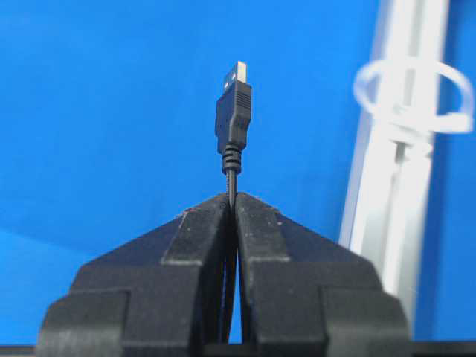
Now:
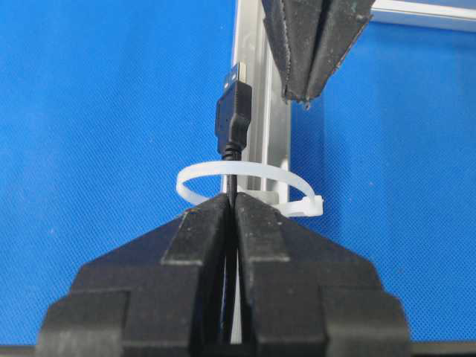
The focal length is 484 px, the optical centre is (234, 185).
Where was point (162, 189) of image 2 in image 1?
[308, 103]
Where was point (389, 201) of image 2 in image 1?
out of view
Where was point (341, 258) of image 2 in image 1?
on the gripper
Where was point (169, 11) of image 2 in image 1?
out of view
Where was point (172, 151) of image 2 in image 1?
[318, 74]
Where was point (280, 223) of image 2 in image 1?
on the gripper
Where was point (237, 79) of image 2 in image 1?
moved
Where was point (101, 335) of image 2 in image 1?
on the gripper
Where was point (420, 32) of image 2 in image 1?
out of view
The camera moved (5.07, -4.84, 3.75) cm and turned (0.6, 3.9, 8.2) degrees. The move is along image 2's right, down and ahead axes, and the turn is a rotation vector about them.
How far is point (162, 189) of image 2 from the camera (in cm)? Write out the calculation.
In image 1: (308, 103)
Lens distortion: small
Corrected for the turn = (308, 103) rotated by (-0.6, -3.9, -8.2) degrees = (263, 101)
Parallax in x = 263 - 162 = 101 px
Pixels from centre = 263 - 234 = 29 px
Depth = (focal length * move right - pixels from centre * move ahead) / parallax = (484 * 5.07 - 29 * 3.75) / 101 = (2453.88 - 108.75) / 101 = 2345.13 / 101 = 23.2 cm
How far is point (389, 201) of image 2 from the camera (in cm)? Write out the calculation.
In image 1: out of view, so can't triangulate
Depth ≈ 24.1 cm
